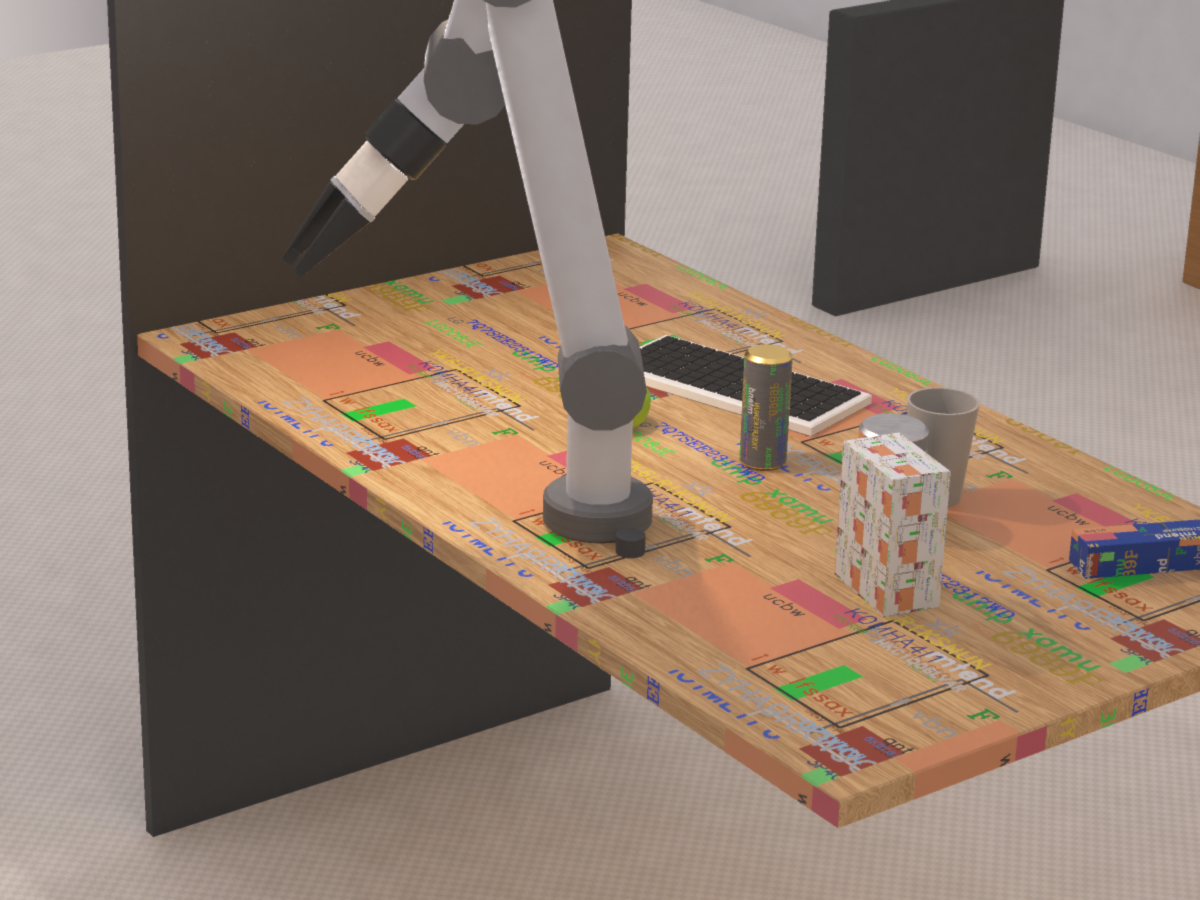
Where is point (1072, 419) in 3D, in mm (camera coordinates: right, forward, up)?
(885, 5068, 57)

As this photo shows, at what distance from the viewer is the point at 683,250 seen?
19.341 feet

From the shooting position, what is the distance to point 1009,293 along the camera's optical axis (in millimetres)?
5696

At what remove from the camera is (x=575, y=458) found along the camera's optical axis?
2831 millimetres

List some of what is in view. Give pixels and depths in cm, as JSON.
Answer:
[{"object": "box", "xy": [892, 523], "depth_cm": 265.3}, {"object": "cap", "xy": [630, 543], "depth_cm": 279.6}]

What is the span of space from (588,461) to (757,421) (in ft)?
0.840

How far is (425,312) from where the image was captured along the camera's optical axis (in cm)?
345.2

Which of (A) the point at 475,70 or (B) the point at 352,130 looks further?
(B) the point at 352,130

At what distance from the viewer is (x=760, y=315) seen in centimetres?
347.3

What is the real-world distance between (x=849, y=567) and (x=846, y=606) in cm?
5.0

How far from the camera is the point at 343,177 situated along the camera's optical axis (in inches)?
108.57

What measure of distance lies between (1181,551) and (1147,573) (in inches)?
1.64

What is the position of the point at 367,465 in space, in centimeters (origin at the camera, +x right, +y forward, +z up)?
(-25.8, 300.4, -1.7)

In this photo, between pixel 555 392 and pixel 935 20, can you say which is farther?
pixel 935 20

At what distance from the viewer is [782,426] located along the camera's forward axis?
300.0cm

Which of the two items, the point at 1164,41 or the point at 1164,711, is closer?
the point at 1164,711

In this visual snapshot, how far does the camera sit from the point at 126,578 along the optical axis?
4351 millimetres

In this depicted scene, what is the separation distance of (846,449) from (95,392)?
263.6 cm
